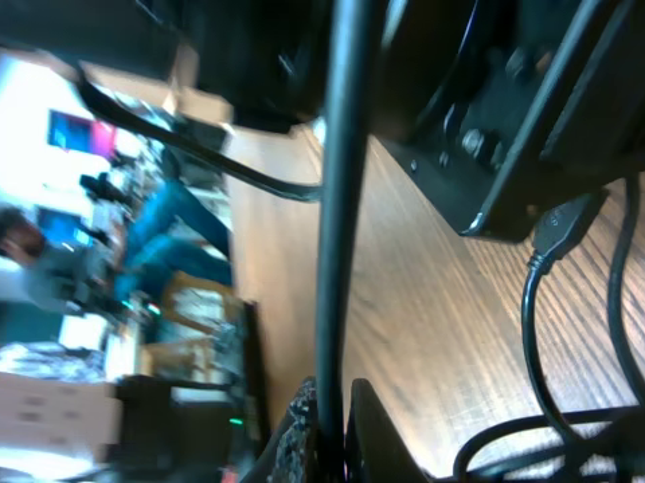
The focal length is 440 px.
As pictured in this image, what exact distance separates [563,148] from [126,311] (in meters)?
1.760

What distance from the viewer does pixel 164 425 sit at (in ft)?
1.256

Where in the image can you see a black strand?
(347,201)

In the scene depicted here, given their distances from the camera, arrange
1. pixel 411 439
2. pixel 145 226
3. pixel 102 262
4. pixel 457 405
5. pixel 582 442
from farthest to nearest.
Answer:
pixel 145 226, pixel 102 262, pixel 411 439, pixel 457 405, pixel 582 442

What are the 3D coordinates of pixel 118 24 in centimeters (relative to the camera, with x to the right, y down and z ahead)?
(-3.4, -3.6, 7.4)

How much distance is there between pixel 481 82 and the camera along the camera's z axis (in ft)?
0.292

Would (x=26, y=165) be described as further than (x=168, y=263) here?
Yes

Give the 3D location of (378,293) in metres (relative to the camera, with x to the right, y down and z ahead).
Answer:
(0.042, 0.039, 0.324)

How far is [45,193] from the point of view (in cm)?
288.8

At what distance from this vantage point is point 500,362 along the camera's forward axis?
0.219m

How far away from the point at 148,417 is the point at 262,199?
1.025 ft

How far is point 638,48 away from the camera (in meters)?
0.067

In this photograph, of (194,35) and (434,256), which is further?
(434,256)

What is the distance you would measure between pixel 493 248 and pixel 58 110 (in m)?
3.147

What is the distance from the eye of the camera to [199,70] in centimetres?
8.2

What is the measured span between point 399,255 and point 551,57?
0.785ft

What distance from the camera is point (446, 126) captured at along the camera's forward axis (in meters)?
0.095

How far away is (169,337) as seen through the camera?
171.4cm
